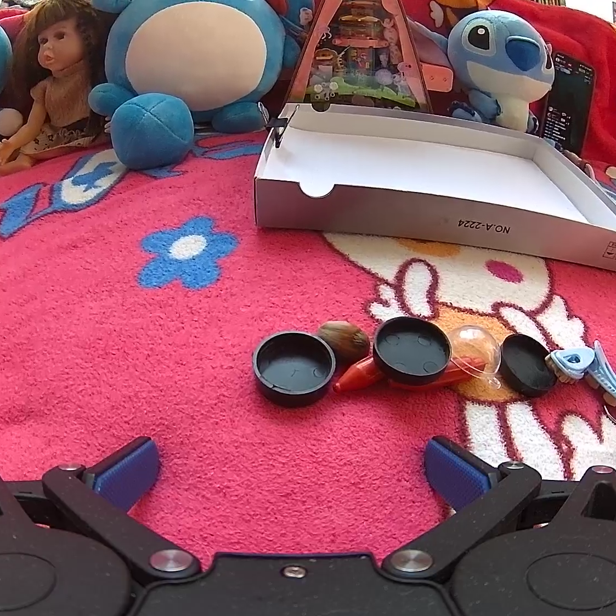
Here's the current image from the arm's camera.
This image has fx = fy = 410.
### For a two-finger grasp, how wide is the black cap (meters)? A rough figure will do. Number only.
0.03

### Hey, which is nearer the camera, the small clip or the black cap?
black cap

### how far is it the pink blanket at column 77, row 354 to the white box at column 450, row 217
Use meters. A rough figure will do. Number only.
0.23

